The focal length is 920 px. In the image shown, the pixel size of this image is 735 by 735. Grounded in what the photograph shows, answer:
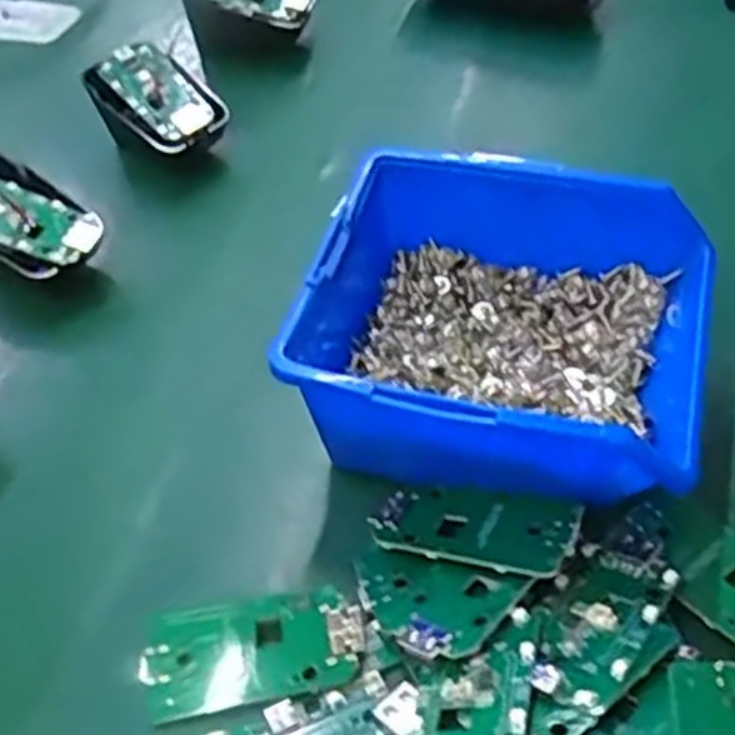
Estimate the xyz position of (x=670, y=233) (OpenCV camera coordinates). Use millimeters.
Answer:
(103, -45, 317)

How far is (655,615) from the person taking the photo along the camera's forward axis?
0.822ft

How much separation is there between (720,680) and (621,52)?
365 mm

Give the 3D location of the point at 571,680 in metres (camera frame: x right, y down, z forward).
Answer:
(0.052, 0.080, 0.236)

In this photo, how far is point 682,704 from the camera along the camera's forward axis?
0.231 m

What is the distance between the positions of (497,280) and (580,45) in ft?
0.757

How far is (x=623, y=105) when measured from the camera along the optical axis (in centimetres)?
48.7

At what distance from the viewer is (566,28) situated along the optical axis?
0.515 metres

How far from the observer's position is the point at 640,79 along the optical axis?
492 millimetres

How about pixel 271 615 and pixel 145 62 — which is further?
pixel 145 62

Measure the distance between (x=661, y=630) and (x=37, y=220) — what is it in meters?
0.297

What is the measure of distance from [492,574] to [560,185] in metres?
0.139

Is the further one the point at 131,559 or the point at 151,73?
the point at 131,559

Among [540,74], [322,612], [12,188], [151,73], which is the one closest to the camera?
[322,612]

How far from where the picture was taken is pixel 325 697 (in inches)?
10.06

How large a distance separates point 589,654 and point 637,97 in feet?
1.105

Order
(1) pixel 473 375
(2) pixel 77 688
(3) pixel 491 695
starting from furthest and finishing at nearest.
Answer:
(2) pixel 77 688 > (1) pixel 473 375 > (3) pixel 491 695

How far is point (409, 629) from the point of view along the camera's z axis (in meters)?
0.254

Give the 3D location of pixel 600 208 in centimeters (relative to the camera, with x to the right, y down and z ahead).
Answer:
(8.1, -5.5, 32.2)

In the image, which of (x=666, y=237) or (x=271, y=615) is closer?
(x=271, y=615)

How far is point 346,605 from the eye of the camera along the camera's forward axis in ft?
0.878

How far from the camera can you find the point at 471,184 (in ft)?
1.077

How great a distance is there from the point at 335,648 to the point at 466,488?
0.064 m
